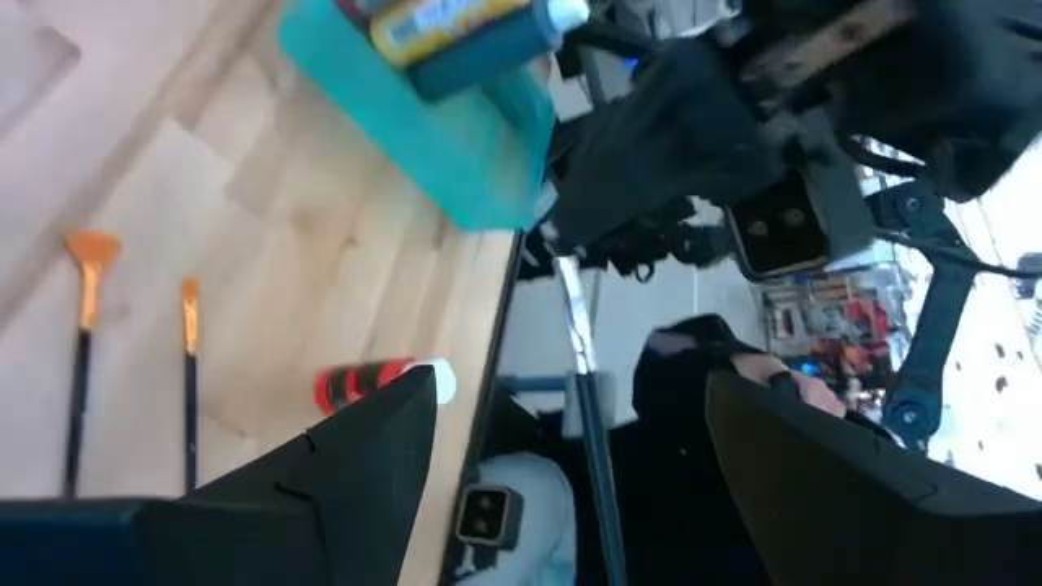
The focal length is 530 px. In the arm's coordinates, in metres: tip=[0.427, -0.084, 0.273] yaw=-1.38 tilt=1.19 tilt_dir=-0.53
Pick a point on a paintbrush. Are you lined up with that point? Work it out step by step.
Paintbrush: pixel (91, 244)
Going straight down, the gripper lands at: (53, 465)
Error right in the picture ~ -0.018 m (measured in the arm's xy plane; from this camera angle, the point appears right of the landing spot)
Error up in the picture ~ 0.102 m
Picture right, in the arm's axes = (cos(yaw), sin(yaw)) = (cos(-1.38), sin(-1.38)) = (0.190, -0.982)
Picture up, in the arm's axes = (-sin(yaw), cos(yaw)) = (0.982, 0.190)
Move = error right * picture right + error up * picture up = -0.018 * (0.190, -0.982) + 0.102 * (0.982, 0.190) = (0.097, 0.037) m
New position = tip + move = (0.427, -0.084) + (0.097, 0.037) = (0.524, -0.047) m
Distance to move = sqrt(0.097**2 + 0.037**2) = 0.104 m
Lined up (within 0.02 m)? 0.104 >= 0.02, so no
